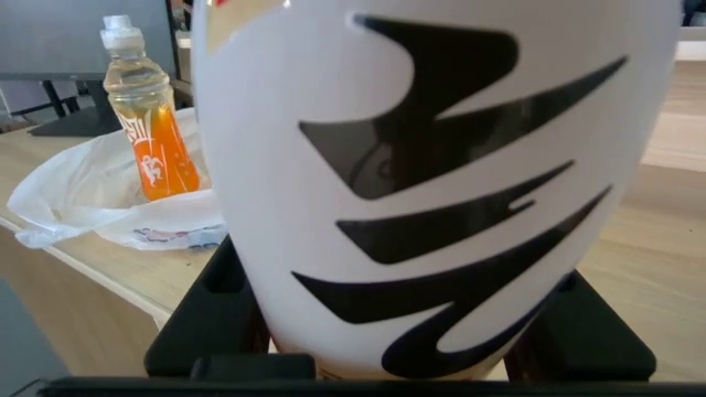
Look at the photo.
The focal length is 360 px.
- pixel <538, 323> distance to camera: 7.5cm
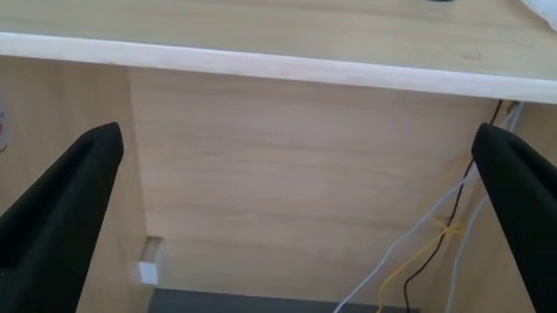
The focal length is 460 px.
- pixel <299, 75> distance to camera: 34.6cm
